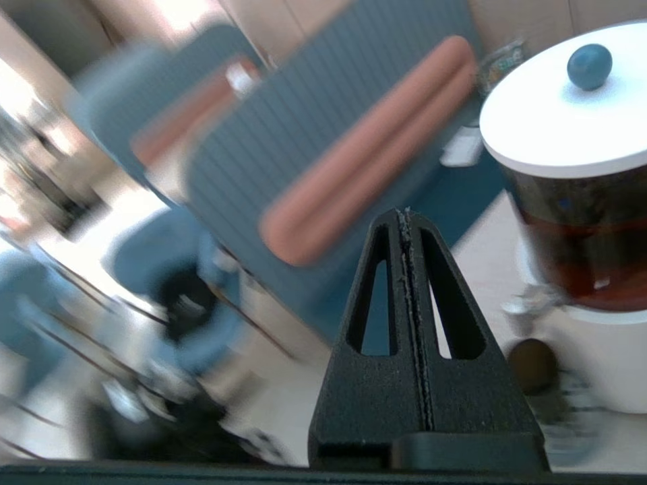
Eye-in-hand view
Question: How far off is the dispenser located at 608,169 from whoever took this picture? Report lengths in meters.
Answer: 0.276 meters

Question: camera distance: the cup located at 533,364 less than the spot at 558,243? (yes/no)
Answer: no

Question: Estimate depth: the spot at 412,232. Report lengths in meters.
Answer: 0.109 meters

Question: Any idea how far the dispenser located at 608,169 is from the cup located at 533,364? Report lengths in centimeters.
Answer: 29.5 centimeters

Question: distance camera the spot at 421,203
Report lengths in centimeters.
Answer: 156.4 centimeters

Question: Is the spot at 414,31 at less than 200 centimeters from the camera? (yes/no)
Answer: yes

